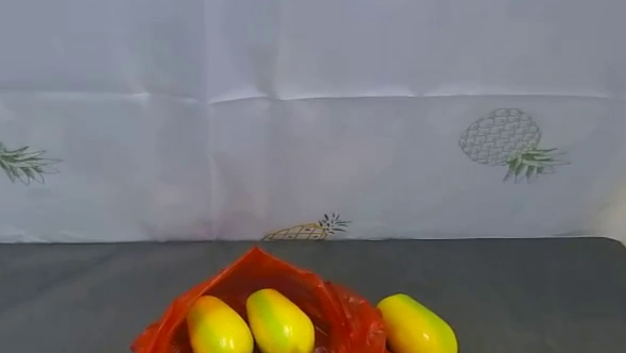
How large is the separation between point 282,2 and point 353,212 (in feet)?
1.113

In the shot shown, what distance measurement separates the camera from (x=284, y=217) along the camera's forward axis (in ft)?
2.233

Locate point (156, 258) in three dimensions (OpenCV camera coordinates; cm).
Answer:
(-22.2, 12.9, 66.5)

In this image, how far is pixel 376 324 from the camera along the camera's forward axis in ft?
1.682

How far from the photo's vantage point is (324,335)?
0.565 m

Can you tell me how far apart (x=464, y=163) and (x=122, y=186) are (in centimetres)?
43.0

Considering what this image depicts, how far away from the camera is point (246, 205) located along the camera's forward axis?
65.0 cm

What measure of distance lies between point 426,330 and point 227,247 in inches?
11.97

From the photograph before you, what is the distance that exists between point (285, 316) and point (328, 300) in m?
0.054

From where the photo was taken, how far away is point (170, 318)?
47.0 cm

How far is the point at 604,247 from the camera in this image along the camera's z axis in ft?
2.604

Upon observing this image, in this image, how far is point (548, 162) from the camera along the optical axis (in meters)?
0.670

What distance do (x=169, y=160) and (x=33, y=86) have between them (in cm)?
16.7

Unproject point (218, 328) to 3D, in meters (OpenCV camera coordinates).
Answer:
(-0.102, 0.184, 0.511)

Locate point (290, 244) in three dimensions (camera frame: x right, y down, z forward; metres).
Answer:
(-0.034, 0.114, 0.738)

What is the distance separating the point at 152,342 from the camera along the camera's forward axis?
45.2cm

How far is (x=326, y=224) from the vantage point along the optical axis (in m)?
0.700
